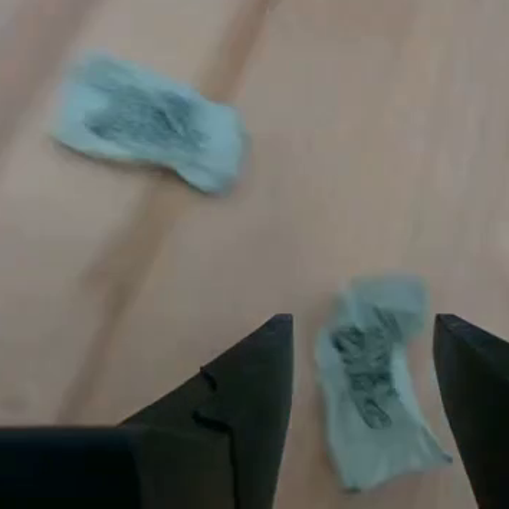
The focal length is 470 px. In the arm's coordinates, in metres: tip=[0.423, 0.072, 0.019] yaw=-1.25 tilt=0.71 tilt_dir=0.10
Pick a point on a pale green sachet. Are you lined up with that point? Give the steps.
Pale green sachet: pixel (383, 445)
Spot straight below the gripper: (343, 343)
Error right in the image ≈ 0.010 m
Error up in the image ≈ -0.026 m
Image right, in the arm's axes = (cos(yaw), sin(yaw)) = (cos(-1.25), sin(-1.25)) = (0.315, -0.949)
Image up, in the arm's axes = (-sin(yaw), cos(yaw)) = (0.949, 0.315)
Move = error right × image right + error up × image up = 0.010 × (0.315, -0.949) + (-0.026) × (0.949, 0.315) = (-0.022, -0.018) m
Goal = tip + move = (0.423, 0.072) + (-0.022, -0.018) = (0.401, 0.054) m
Length of the move = √((-0.022)² + (-0.018)²) = 0.028 m
Lined up (within 0.02 m)? 0.028 ≥ 0.02, so no
